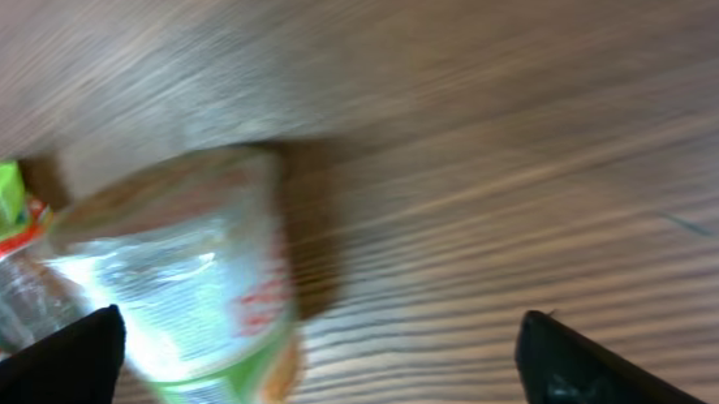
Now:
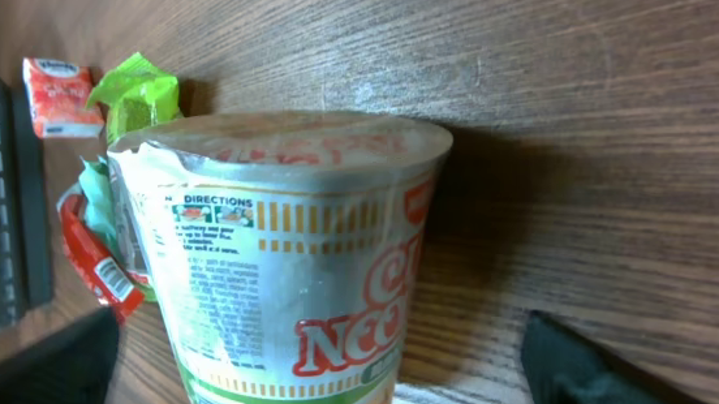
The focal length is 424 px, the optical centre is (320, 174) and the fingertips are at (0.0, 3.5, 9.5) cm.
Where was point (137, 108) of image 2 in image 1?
out of view
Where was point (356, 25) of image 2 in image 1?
[169, 81]
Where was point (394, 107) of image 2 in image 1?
[219, 134]
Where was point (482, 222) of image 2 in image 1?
[308, 189]
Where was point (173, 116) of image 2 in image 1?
[21, 197]
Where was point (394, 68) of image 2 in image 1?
[209, 107]
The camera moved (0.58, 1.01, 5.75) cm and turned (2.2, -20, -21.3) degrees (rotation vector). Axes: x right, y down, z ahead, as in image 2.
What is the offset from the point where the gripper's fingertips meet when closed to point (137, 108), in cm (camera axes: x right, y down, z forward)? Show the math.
Match in image 1: out of view, so can't triangulate
Depth ~ 25.9 cm
Right of the camera = (x - centre x) * depth / focal length = (137 - 320) * 25.9 / 424 = -11.2 cm
Down from the camera = (y - centre y) * depth / focal length = (108 - 174) * 25.9 / 424 = -4.0 cm
From the fingertips = (right, down, depth) - fingertips = (-11.2, -4.0, 25.9) - (0.0, 3.5, 9.5) = (-11.2, -7.5, 16.4) cm
If I closed now, would that point be between the fingertips? no
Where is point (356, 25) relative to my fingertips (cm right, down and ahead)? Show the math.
Match in image 1: (169, 81)
Lens distortion: small
With the camera's turn undone = (169, 81) rotated by (-2.2, 20, 21.3) degrees = (358, 82)
Shift in y = 82 - 25 = 57 px
Pixels from centre = 82 - 174 = -92 px
Depth = (focal length * move down - pixels from centre * move ahead) / shift = (424 * 1.01 - (-92) * 5.75) / 57 = (428.24 - (-529)) / 57 = 957.24 / 57 = 16.8 cm
Right of the camera = (x - centre x) * depth / focal length = (356 - 320) * 16.8 / 424 = 1.4 cm
Down from the camera = (y - centre y) * depth / focal length = (25 - 174) * 16.8 / 424 = -5.9 cm
From the fingertips = (right, down, depth) - fingertips = (1.4, -5.9, 16.8) - (0.0, 3.5, 9.5) = (1.4, -9.4, 7.3) cm
If I closed now, would that point be between the fingertips? no
